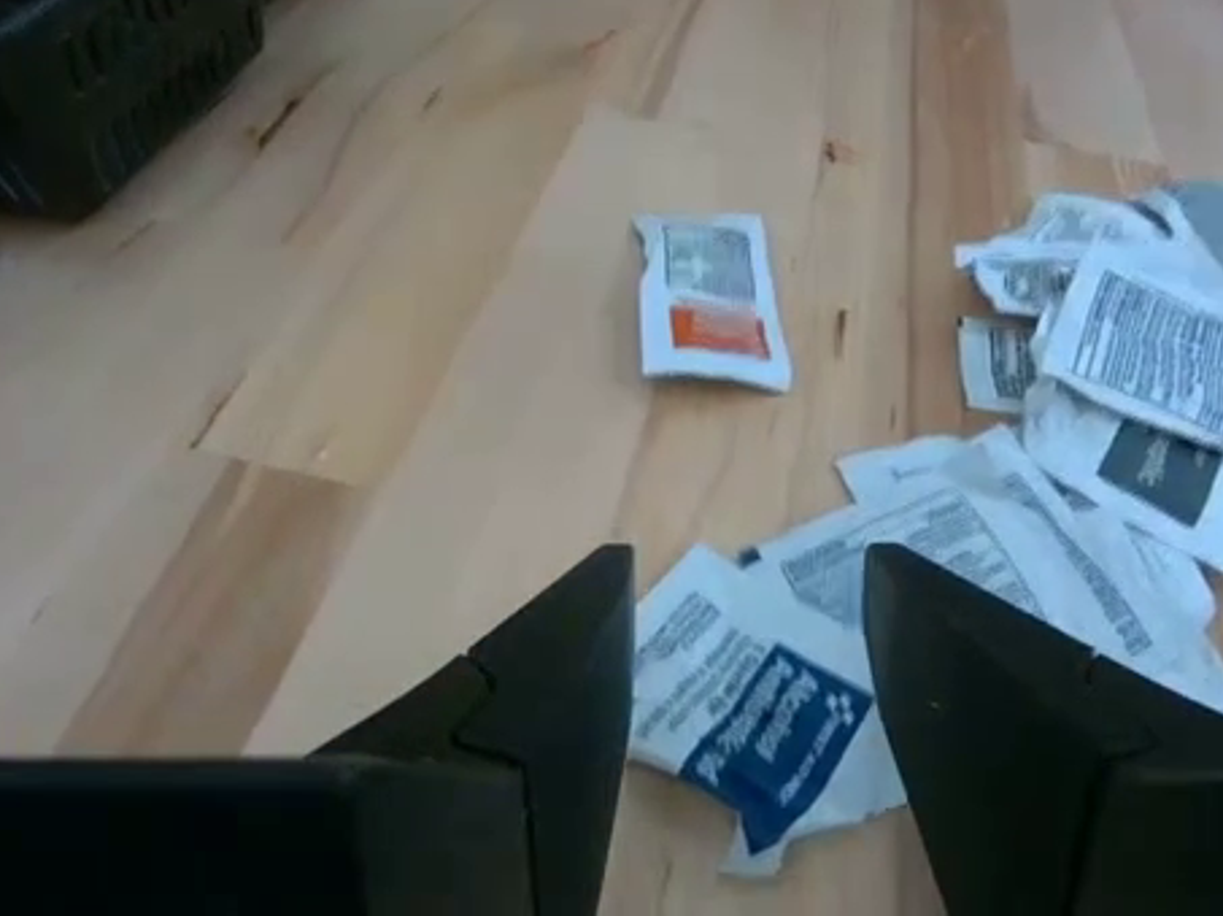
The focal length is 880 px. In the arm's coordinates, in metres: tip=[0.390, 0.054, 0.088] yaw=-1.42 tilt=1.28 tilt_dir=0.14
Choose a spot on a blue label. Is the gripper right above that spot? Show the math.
Blue label: at (757, 709)
Spot straight below the gripper: (736, 753)
Gap right in the picture ≈ 0.003 m
Gap up in the picture ≈ 0.008 m
Picture right, in the arm's axes = (cos(yaw), sin(yaw)) = (cos(-1.42), sin(-1.42)) = (0.150, -0.989)
Picture up, in the arm's axes = (-sin(yaw), cos(yaw)) = (0.989, 0.150)
Move = gap right × picture right + gap up × picture up = 0.003 × (0.150, -0.989) + 0.008 × (0.989, 0.150) = (0.008, -0.002) m
New position = tip + move = (0.390, 0.054) + (0.008, -0.002) = (0.398, 0.052) m
Distance to move = √(0.008² + (-0.002)²) = 0.008 m
Lined up (within 0.02 m)? 0.008 < 0.02, so yes
